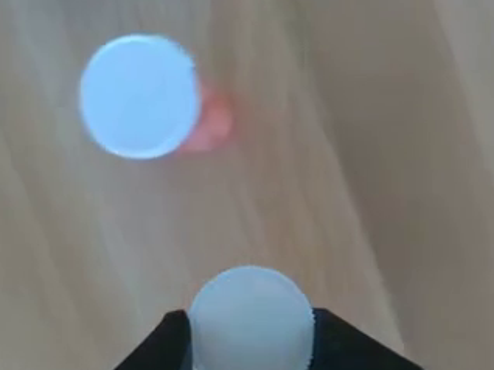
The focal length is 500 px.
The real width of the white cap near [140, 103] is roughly 2.8 cm.
